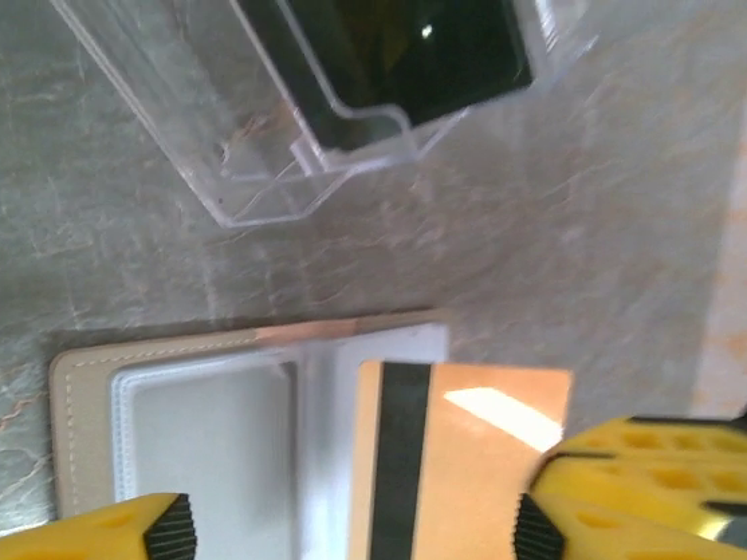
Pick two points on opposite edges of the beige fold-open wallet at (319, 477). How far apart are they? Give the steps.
Actual size: about 12.4 cm
Edge pixels: (57, 486), (530, 470)
Size in the image = sqrt((530 - 57)^2 + (486 - 470)^2) = 473 px
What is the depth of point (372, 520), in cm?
14.5
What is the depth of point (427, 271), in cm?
22.2
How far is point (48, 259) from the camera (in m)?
0.125
